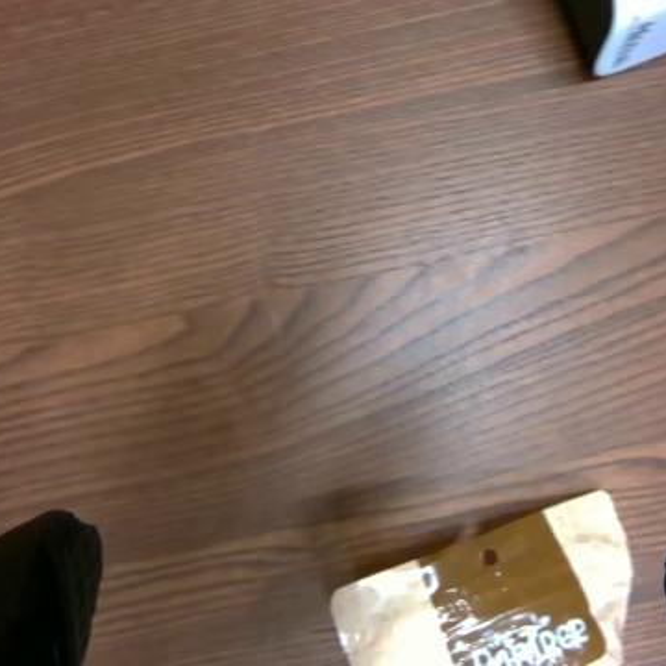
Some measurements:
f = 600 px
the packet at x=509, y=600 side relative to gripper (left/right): Right
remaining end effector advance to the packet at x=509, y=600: 12.1 cm
